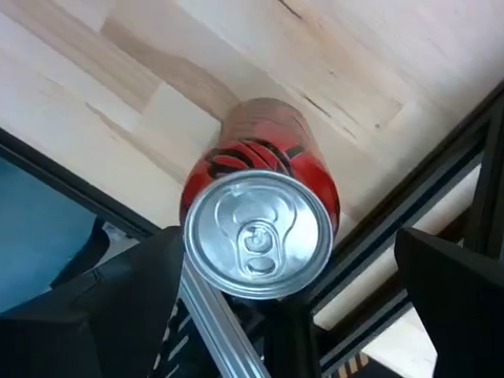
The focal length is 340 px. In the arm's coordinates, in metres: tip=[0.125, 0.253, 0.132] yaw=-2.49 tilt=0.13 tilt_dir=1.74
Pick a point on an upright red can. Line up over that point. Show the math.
Upright red can: pixel (259, 233)
Spot straight below the gripper: (297, 218)
Offset right in the picture ≈ -0.013 m
Offset up in the picture ≈ -0.005 m
Picture right, in the arm's axes = (cos(yaw), sin(yaw)) = (cos(-2.49), sin(-2.49)) = (-0.795, -0.606)
Picture up, in the arm's axes = (-sin(yaw), cos(yaw)) = (0.606, -0.795)
Move = offset right * picture right + offset up * picture up = -0.013 * (-0.795, -0.606) + (-0.005) * (0.606, -0.795) = (0.007, 0.012) m
Target = tip + move = (0.125, 0.253) + (0.007, 0.012) = (0.132, 0.265) m
Length of the move = sqrt(0.007^2 + 0.012^2) = 0.014 m
Already lined up (within 0.02 m)? 0.014 < 0.02, so yes
